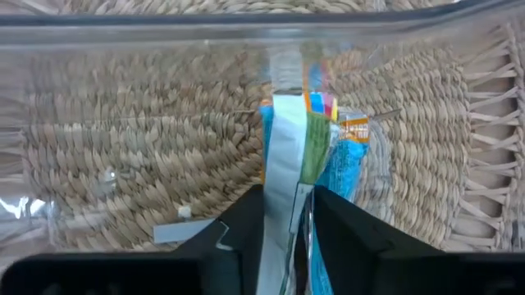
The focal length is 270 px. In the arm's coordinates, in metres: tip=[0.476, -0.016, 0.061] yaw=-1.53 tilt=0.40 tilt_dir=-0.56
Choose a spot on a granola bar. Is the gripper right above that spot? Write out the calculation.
Granola bar: pixel (289, 140)
Going straight down, the gripper lands at: (289, 196)
Error right in the image ≈ -0.002 m
Error up in the image ≈ 0.023 m
Image right, in the arm's axes = (cos(yaw), sin(yaw)) = (cos(-1.53), sin(-1.53)) = (0.041, -0.999)
Image up, in the arm's axes = (-sin(yaw), cos(yaw)) = (0.999, 0.041)
Move = error right × image right + error up × image up = -0.002 × (0.041, -0.999) + 0.023 × (0.999, 0.041) = (0.023, 0.003) m
Goal = tip + move = (0.476, -0.016) + (0.023, 0.003) = (0.499, -0.013) m
Distance to move = √(0.023² + 0.003²) = 0.023 m
Lined up (within 0.02 m)? 0.023 ≥ 0.02, so no
